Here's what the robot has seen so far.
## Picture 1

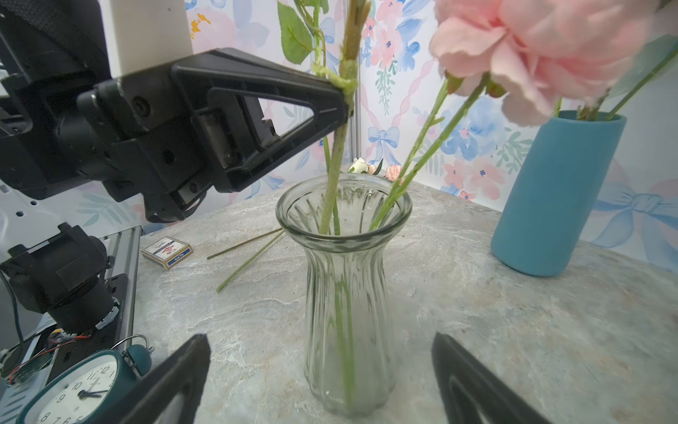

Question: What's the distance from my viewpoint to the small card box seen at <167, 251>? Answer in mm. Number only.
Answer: 497

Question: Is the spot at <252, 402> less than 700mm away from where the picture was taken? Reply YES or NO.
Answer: YES

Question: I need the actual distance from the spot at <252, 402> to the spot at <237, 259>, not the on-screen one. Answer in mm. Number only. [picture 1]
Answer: 257

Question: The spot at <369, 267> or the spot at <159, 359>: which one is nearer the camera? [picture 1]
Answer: spot at <369, 267>

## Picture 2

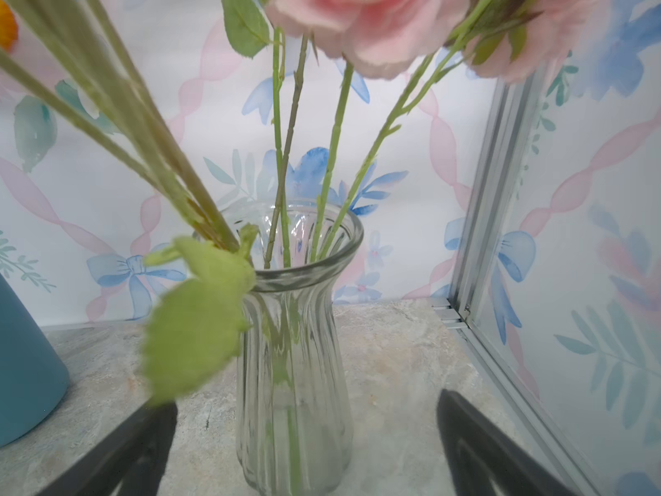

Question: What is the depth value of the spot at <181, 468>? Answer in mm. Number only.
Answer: 243

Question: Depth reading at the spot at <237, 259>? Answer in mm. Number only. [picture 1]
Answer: 480

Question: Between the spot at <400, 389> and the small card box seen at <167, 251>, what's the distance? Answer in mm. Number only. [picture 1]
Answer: 483

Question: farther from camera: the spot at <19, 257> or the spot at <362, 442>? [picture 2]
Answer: spot at <19, 257>

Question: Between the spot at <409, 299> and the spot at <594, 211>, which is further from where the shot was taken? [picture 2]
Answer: spot at <409, 299>

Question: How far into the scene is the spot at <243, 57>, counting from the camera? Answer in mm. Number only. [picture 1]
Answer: 120

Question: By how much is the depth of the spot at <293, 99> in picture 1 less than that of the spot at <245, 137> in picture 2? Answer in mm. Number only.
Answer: 234

